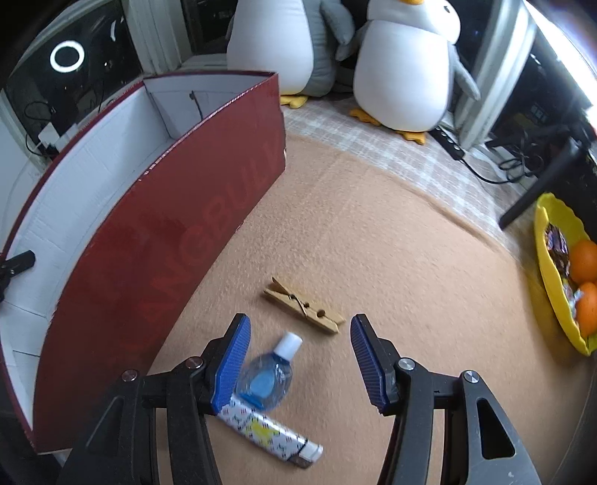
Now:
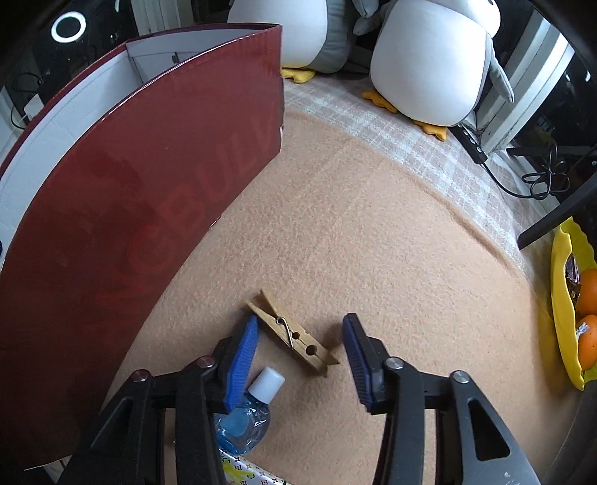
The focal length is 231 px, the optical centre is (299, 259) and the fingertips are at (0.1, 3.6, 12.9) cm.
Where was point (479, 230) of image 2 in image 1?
[458, 216]
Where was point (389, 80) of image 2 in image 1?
[370, 97]
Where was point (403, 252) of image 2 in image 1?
[390, 238]
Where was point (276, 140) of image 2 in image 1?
[282, 160]
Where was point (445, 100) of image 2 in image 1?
[418, 109]
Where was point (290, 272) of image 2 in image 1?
[300, 260]
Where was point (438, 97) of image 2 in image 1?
[412, 107]
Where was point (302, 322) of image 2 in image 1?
[313, 296]
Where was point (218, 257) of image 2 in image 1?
[244, 252]
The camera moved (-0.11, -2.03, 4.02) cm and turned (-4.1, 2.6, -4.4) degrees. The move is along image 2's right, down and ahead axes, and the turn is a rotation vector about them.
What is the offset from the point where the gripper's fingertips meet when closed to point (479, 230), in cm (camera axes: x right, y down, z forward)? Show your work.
Same point in image 1: (458, 216)
Lens distortion: too large to triangulate
Depth by eye ≈ 15.9 cm
Right of the camera ≈ 16.1 cm
Down from the camera ≈ -2.6 cm
From the fingertips = (right, down, depth) - fingertips = (16.1, -2.6, 15.9) - (0.1, 3.6, 12.9) = (16.0, -6.2, 3.0) cm
Would the fingertips close on that exact spot? no
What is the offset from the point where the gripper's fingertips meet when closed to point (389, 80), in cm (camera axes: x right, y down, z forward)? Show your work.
Same point in image 1: (370, 97)
Lens distortion: too large to triangulate
Depth by eye ≈ 16.5 cm
Right of the camera ≈ 8.9 cm
Down from the camera ≈ -17.9 cm
From the fingertips = (right, down, depth) - fingertips = (8.9, -17.9, 16.5) - (0.1, 3.6, 12.9) = (8.8, -21.5, 3.6) cm
Would the fingertips close on that exact spot? no
